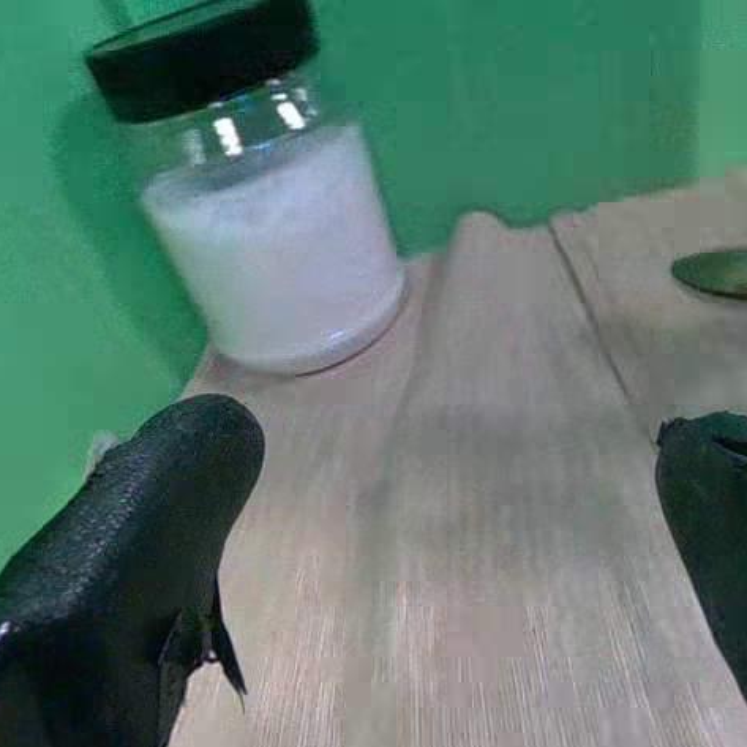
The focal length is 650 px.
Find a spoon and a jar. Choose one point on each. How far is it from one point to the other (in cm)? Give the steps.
Spoon: at (731, 272), depth ≈ 28.4 cm
Jar: at (261, 198), depth ≈ 27.4 cm
Difference across the image ≈ 20.8 cm
Depth difference = 28.4 - 27.4 = 1.0 cm
Straight-line distance = sqrt(difference across the image^2 + depth difference^2) = sqrt(20.8^2 + 1.0^2) = 20.8 cm
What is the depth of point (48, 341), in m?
0.259
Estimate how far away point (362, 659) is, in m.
0.194
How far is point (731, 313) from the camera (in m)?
0.266
